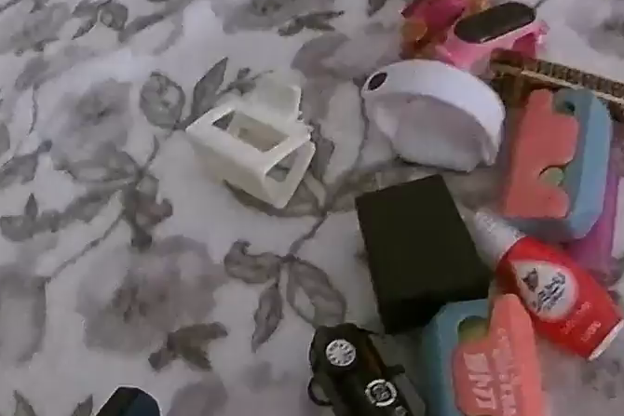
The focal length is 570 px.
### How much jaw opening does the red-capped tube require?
25 millimeters

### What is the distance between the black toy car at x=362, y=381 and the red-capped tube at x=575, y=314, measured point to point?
83 millimeters

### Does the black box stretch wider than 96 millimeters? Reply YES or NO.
NO

